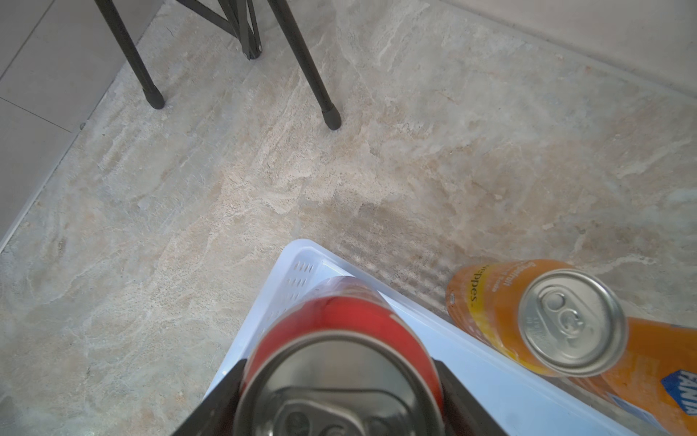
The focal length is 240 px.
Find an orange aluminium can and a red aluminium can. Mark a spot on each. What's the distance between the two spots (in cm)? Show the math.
Orange aluminium can: at (538, 309), depth ≈ 14.0 cm
Red aluminium can: at (342, 374), depth ≈ 6.5 cm
Offset across the image ≈ 11.4 cm
Depth offset = 14.0 - 6.5 = 7.5 cm
Straight-line distance = √(offset across the image² + depth offset²) = √(11.4² + 7.5²) = 13.6 cm
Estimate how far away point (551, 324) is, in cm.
13.8
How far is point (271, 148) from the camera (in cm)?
30.6
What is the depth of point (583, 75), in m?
0.272
